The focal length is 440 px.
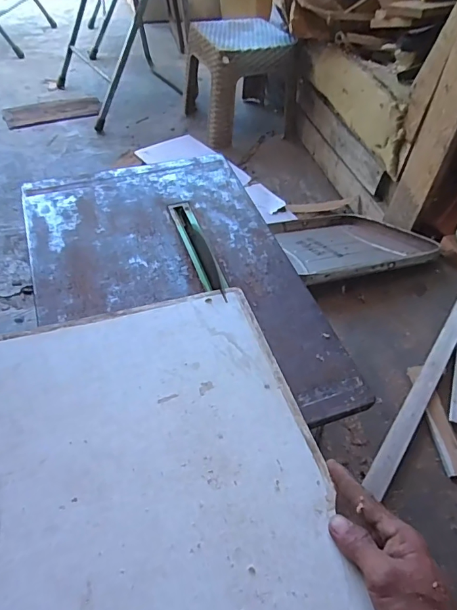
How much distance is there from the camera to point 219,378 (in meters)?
0.480

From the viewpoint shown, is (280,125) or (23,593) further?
(280,125)

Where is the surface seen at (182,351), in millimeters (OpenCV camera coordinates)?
(-52, 53, 499)

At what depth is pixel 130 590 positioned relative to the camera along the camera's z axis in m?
0.354

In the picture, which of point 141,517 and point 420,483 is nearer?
point 141,517

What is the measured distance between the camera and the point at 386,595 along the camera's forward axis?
1.070ft

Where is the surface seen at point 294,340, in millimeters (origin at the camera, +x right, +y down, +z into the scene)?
(79, 42, 529)

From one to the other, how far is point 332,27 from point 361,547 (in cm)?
124.2

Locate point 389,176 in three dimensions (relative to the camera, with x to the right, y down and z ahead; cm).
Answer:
(39.0, -31.2, 108.0)

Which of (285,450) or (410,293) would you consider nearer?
(285,450)

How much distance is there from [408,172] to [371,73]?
277mm

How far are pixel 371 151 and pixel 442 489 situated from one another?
80.1cm

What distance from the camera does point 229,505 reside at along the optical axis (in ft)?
1.309

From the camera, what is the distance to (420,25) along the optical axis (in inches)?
40.09

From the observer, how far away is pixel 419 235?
1015 millimetres

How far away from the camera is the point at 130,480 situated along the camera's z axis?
41.0cm

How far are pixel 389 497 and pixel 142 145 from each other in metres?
1.219

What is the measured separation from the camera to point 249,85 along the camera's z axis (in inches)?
64.24

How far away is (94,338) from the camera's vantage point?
50.0 cm

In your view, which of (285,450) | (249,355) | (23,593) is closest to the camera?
(23,593)

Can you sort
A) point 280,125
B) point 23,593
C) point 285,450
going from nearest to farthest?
1. point 23,593
2. point 285,450
3. point 280,125

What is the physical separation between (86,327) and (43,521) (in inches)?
7.99

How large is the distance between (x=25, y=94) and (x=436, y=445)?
67.85 inches
